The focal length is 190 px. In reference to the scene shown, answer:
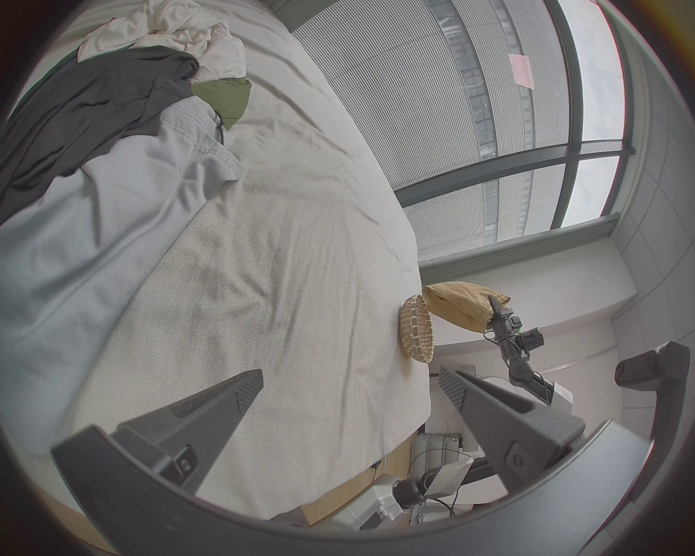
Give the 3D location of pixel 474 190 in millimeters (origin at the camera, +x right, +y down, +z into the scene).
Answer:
(1001, -685, 1209)

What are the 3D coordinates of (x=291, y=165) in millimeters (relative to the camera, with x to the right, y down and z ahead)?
(-108, -223, 328)

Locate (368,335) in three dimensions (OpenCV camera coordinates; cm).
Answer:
(5.4, 14.0, 45.3)

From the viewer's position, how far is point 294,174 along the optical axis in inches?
13.09

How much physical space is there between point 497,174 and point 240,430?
172.7cm

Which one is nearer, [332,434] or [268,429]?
[268,429]

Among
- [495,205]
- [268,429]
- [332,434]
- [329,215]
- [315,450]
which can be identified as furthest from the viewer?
[495,205]

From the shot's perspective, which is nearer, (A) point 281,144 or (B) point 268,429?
(B) point 268,429

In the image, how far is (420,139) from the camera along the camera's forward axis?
102.9 cm

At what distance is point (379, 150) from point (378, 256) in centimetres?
96.3

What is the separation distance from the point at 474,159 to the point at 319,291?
1533 millimetres

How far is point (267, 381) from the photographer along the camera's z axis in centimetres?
20.7

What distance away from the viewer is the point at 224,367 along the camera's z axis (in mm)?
166

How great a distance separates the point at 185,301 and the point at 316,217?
0.285 metres

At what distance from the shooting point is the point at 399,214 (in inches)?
46.11

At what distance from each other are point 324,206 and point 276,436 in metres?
0.423

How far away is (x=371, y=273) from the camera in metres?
0.548

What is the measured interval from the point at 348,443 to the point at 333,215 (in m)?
0.489

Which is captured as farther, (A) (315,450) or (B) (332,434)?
(B) (332,434)

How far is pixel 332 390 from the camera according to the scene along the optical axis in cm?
30.3

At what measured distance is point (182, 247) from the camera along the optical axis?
15.4 cm

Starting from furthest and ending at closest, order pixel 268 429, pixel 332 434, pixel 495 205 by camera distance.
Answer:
pixel 495 205 → pixel 332 434 → pixel 268 429

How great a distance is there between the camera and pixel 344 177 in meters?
0.515
